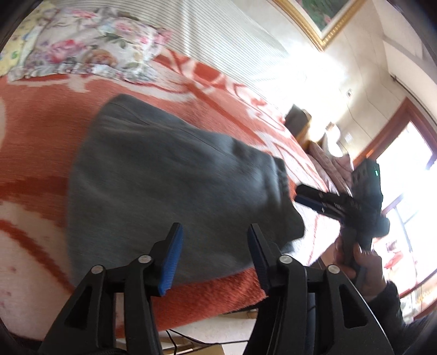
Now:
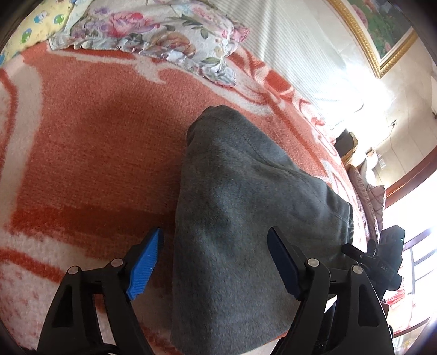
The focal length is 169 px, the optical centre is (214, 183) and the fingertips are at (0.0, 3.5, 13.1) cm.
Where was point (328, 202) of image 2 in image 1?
[235, 152]
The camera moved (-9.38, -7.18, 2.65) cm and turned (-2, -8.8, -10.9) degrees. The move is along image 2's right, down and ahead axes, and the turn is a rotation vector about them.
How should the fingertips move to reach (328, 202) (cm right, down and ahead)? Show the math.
In image 1: (235, 152)
Lens distortion: too large to triangulate
Depth by eye ≈ 20.5 cm
Right of the camera ≈ 16.7 cm
Down from the camera ≈ 2.8 cm
From the fingertips = (right, down, depth) - fingertips = (16.7, 2.8, 20.5) - (0.0, 3.5, 13.1) = (16.7, -0.7, 7.4) cm
Between the fingers? no
